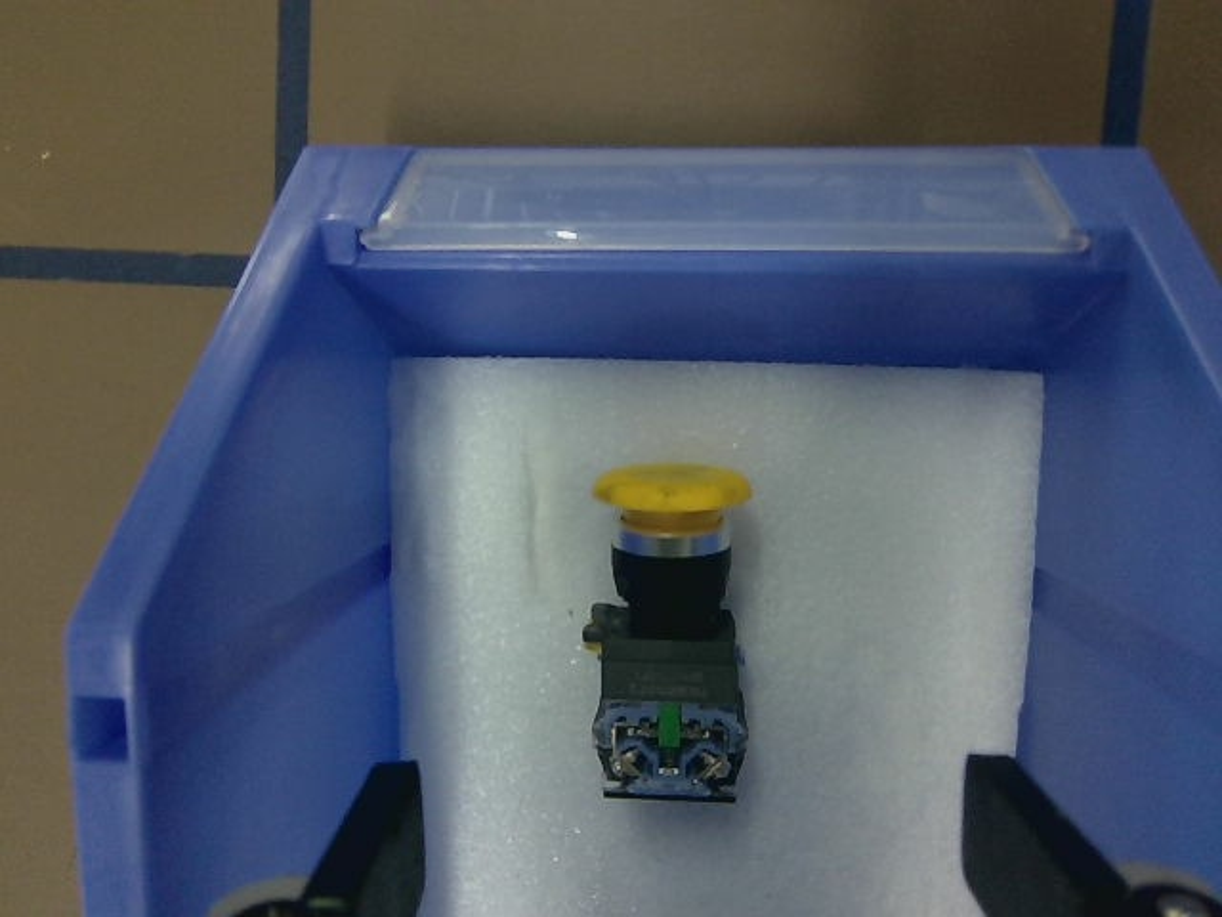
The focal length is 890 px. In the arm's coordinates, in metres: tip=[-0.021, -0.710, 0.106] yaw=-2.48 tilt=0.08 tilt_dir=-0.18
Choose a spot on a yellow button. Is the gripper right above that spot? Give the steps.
Yellow button: pixel (669, 631)
Spot straight below the gripper: (681, 690)
Error right in the picture ≈ -0.002 m
Error up in the picture ≈ 0.013 m
Picture right, in the arm's axes = (cos(yaw), sin(yaw)) = (cos(-2.48), sin(-2.48)) = (-0.789, -0.614)
Picture up, in the arm's axes = (-sin(yaw), cos(yaw)) = (0.614, -0.789)
Move = error right · picture right + error up · picture up = -0.002 · (-0.789, -0.614) + 0.013 · (0.614, -0.789) = (0.010, -0.009) m
Goal = tip + move = (-0.021, -0.710) + (0.010, -0.009) = (-0.011, -0.719) m
Length of the move = √(0.010² + (-0.009)²) = 0.013 m
Lined up (within 0.02 m)? 0.013 < 0.02, so yes
